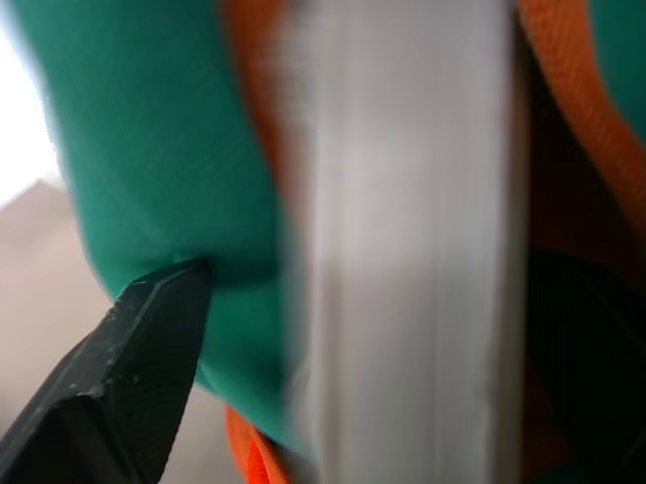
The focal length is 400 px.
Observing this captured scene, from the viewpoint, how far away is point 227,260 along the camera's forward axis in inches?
3.58

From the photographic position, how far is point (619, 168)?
0.203 ft

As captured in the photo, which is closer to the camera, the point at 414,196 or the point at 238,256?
the point at 414,196

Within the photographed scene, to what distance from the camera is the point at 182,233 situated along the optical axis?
0.09 meters

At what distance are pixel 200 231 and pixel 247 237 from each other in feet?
0.04

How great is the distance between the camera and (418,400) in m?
0.06

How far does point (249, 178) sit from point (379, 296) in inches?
1.36

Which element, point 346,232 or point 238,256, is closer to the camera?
point 346,232

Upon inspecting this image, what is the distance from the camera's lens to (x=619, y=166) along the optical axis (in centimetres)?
6.2

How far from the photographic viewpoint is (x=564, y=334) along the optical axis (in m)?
0.07

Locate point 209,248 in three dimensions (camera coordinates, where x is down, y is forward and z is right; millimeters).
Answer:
(1, 90, -26)

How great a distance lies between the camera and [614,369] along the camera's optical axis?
0.199 ft

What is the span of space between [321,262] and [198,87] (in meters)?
0.04

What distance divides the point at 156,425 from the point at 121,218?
4.6 centimetres

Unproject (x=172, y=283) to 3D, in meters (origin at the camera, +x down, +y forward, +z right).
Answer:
(0.007, 0.074, -0.028)

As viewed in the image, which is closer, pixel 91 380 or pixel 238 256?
pixel 91 380

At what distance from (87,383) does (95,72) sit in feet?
0.17

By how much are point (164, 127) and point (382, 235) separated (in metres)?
0.04

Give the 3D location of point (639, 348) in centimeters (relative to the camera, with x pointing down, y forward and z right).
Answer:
(1.5, 5.7, 4.6)

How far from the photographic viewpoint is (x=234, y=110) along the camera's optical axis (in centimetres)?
6.8

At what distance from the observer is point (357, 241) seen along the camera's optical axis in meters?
0.06
